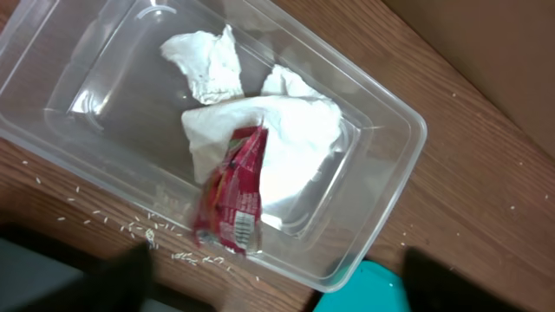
The left/right gap between the gripper fingers and the red wrapper measures 3.3 centimeters left.
